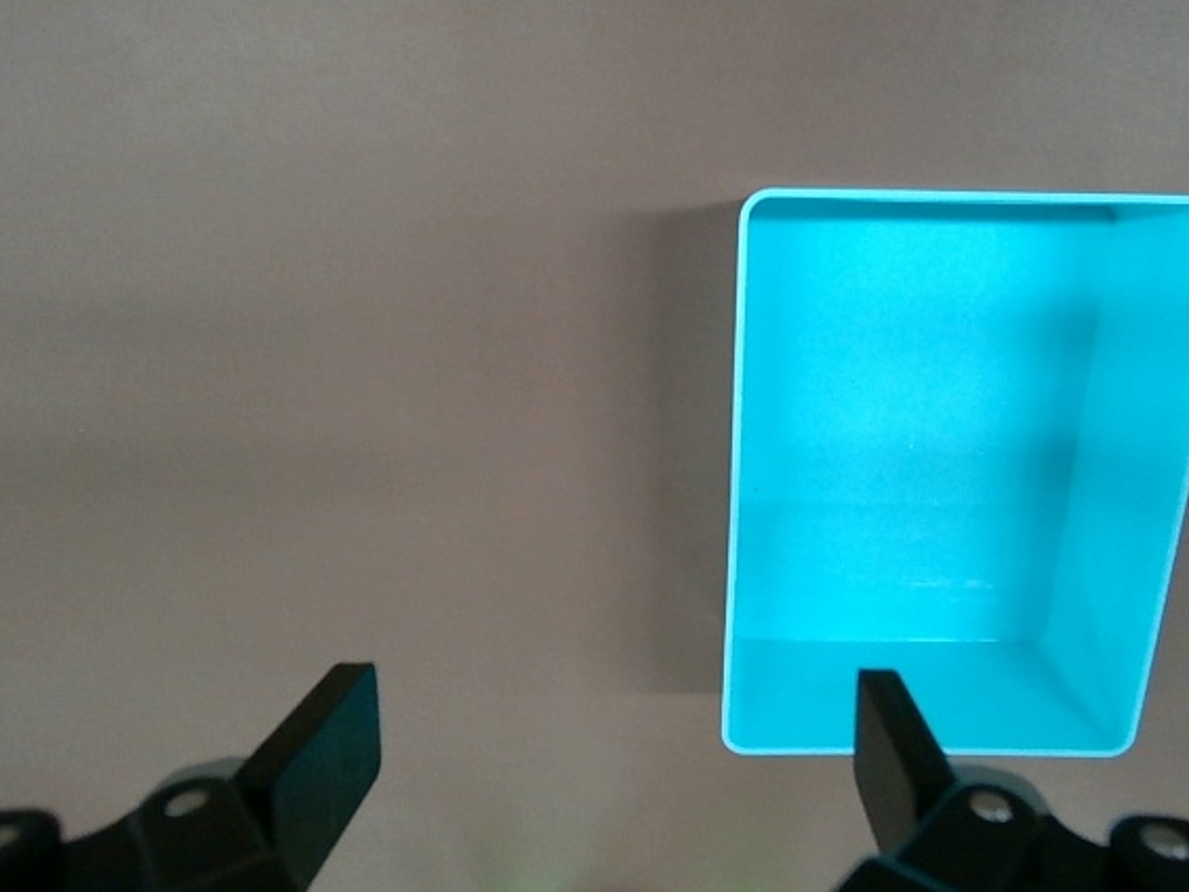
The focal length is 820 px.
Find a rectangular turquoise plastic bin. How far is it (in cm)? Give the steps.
Location: (975, 371)
Edges: (973, 751), (992, 194)
Size in the image = √((992 - 973)² + (751 - 194)²) = 557 px
Real size ≈ 32.4 cm
Depth = focal length · real size / size in the image = 820 · 32.4 / 557 = 47.7 cm
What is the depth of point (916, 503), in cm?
52.8
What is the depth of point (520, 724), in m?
0.579
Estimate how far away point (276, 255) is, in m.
0.486
